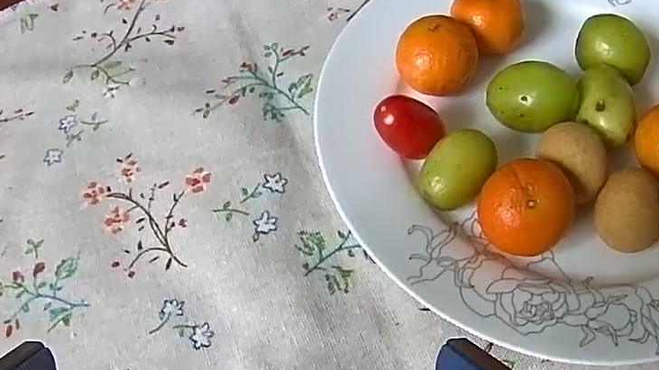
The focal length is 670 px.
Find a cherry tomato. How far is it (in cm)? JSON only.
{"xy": [408, 124], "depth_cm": 23.5}
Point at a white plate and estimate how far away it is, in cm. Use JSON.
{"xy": [579, 303], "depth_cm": 20.1}
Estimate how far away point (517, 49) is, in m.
0.275
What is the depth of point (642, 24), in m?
0.268
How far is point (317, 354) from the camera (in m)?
0.219
